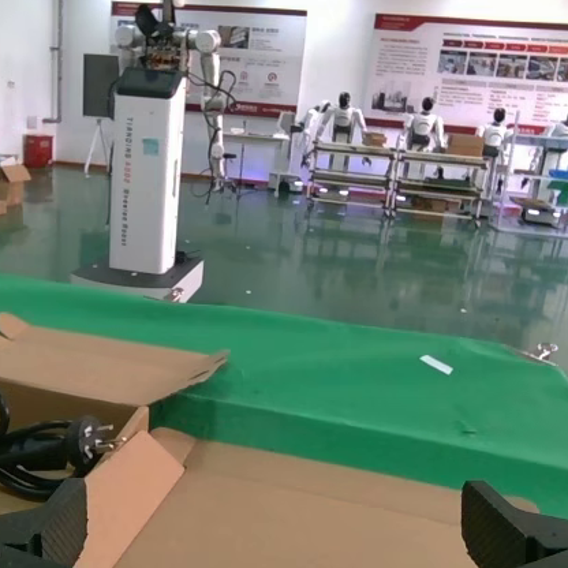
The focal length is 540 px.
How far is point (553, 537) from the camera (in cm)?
11.5
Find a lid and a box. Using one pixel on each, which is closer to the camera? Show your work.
Lid: pixel (89, 366), depth: about 58.4 cm
Box: pixel (463, 145), depth: about 576.2 cm
Compare the depths: 58.4 < 576.2
Closer: lid
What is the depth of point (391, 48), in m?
6.088
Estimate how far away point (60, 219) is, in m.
4.795
